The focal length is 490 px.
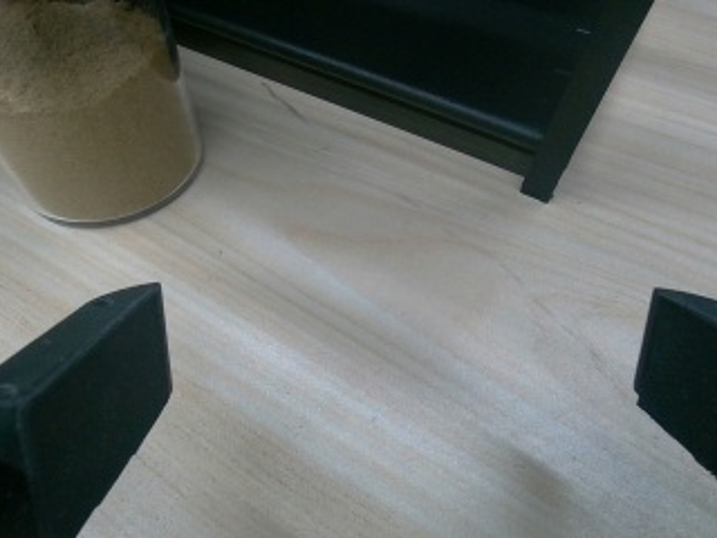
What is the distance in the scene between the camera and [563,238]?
0.669ft

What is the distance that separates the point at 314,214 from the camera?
0.680 ft

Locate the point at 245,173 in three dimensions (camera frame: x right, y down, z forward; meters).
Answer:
(-0.051, -0.043, 0.221)

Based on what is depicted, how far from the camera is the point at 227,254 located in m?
0.193

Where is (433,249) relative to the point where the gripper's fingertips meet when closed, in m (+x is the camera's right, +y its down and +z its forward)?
(0.022, -0.014, 0.085)

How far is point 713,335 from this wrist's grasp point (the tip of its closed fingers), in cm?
6.0

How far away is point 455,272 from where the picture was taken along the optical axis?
0.628 feet

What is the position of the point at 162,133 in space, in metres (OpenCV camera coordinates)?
(-0.076, -0.053, 0.188)

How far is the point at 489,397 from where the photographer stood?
16.1 cm

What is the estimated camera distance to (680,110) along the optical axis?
26.2 cm

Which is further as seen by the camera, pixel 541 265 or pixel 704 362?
pixel 541 265

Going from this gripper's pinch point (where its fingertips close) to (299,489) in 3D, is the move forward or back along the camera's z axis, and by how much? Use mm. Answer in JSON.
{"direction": "forward", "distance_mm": 30}

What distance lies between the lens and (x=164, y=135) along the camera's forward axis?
18.9 cm

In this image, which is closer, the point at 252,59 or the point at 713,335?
the point at 713,335

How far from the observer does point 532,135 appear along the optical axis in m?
0.204

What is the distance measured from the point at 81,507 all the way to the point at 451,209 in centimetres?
17.7

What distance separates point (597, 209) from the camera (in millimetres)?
215

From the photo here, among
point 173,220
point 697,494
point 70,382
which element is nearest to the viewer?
point 70,382

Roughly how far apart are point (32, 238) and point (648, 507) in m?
0.237

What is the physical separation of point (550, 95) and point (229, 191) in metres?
0.151

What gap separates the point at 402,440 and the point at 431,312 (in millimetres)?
49

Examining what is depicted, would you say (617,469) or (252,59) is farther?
(252,59)

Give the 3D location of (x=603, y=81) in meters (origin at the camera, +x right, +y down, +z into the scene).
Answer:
(0.087, -0.067, 0.172)

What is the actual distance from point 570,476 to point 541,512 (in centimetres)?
1.5

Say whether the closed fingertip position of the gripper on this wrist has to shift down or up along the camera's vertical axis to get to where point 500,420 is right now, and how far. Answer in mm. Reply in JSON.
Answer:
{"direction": "down", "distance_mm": 42}

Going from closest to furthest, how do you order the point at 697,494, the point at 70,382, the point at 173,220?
the point at 70,382
the point at 697,494
the point at 173,220

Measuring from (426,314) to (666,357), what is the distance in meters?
0.096
